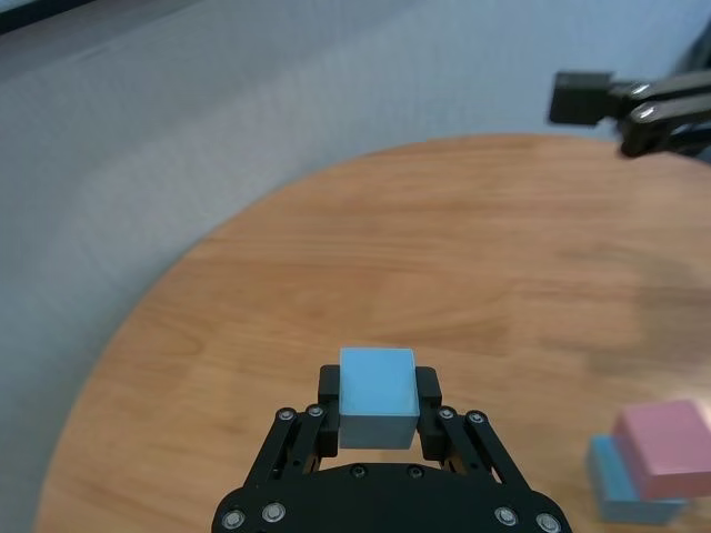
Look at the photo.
Input: The surface at 422,372 is how far from the camera? Reply in plain English.
Output: Maybe 17.1 cm.
Input: Distance of the surface at 477,302 from the lens? Reply in plain English.
Output: I'd estimate 33.3 cm.
Input: Please give distance of the surface at 477,302 from the surface at 422,372. Reply in plain English.
Output: They're about 17.7 cm apart.
Input: Calculate the distance from the surface at 639,349 to the surface at 157,289. Reply in plain English.
Output: It comes to 42.3 cm.
Input: Not the pixel distance, the real one: how far is the surface at 113,295 from the surface at 383,178? Reply in plain English.
Output: About 32.1 cm.
Input: Check whether the distance from the camera to the surface at 383,178 is below 20 cm.
Output: no
Input: What distance is the surface at 113,295 from the camera at? Reply in plain English.
Output: Somewhere near 46.3 cm.
Input: In this image, is the surface at 639,349 over 50 cm away from the camera?
Output: no
